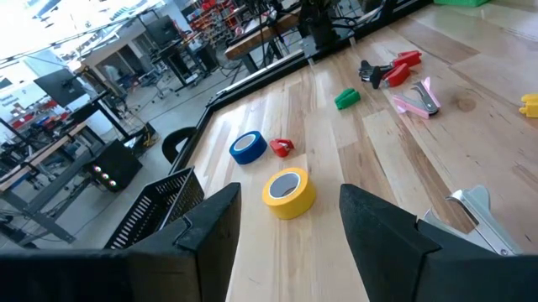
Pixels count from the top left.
> what is distance of the blue tape roll near (249, 146) to the camera
Answer in cm.
About 44.7 centimetres.
> Along the gripper's forward direction, how far do the fingertips have left to the yellow tape roll near (288, 189), in cm?
The yellow tape roll near (288, 189): 19.1 centimetres.
> How far should the hand move laterally to line up with the blue tape roll near (249, 146), in cm?
Just about 4.7 centimetres left.
